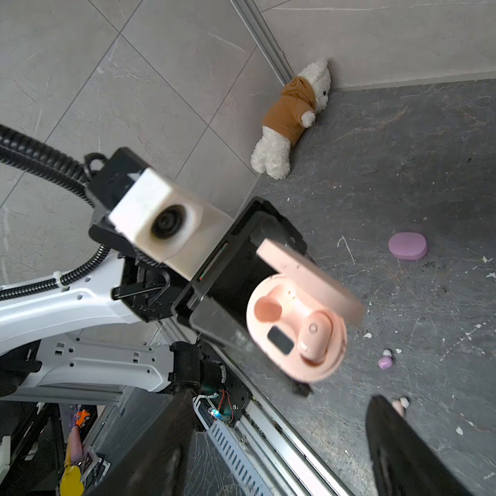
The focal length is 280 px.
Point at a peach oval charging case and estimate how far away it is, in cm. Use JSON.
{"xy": [301, 307], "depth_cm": 14.2}
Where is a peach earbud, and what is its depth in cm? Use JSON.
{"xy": [317, 327], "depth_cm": 13.4}
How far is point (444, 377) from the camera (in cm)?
38.3
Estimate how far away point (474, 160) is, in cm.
47.6
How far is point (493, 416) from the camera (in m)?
0.341
